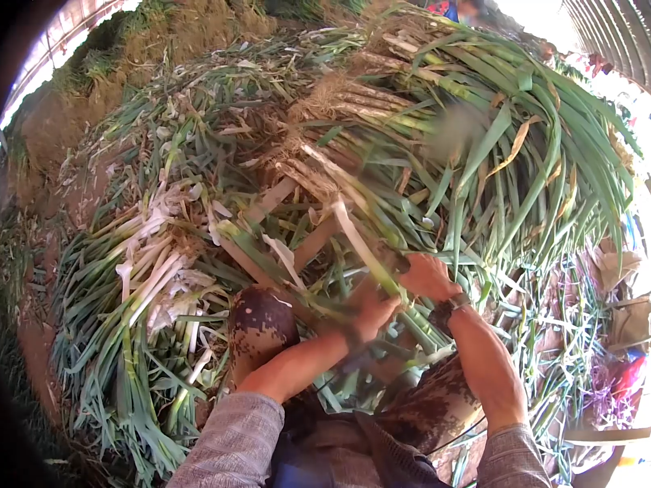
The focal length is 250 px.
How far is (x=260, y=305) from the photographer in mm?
386

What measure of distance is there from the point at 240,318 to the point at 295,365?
0.116m

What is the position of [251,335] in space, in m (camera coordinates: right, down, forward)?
(-0.124, 0.147, 0.378)

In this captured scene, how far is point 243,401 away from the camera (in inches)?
10.54

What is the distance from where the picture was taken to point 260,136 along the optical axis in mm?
1131

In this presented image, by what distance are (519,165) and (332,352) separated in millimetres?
567

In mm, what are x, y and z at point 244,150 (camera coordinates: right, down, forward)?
(-386, -433, 1069)

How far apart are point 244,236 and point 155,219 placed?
0.481m

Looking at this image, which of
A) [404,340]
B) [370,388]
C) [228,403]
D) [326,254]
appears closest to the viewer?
[228,403]

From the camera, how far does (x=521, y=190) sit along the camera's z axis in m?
0.448

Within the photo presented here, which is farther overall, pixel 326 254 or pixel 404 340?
pixel 326 254

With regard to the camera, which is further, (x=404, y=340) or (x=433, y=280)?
(x=404, y=340)

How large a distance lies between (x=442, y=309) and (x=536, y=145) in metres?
0.386

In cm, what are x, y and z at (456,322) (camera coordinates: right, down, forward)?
(21.1, 12.9, 35.3)

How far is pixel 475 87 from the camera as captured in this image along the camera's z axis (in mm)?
397

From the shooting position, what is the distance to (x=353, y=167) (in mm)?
687

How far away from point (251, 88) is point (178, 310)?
1.214 m

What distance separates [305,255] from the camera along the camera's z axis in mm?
605

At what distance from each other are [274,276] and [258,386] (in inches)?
11.59

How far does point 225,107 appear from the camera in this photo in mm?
1170

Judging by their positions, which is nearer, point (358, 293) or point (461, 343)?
point (461, 343)

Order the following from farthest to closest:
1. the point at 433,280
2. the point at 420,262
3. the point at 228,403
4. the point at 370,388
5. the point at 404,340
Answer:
the point at 370,388 → the point at 404,340 → the point at 420,262 → the point at 433,280 → the point at 228,403

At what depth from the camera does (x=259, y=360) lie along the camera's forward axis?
380 millimetres
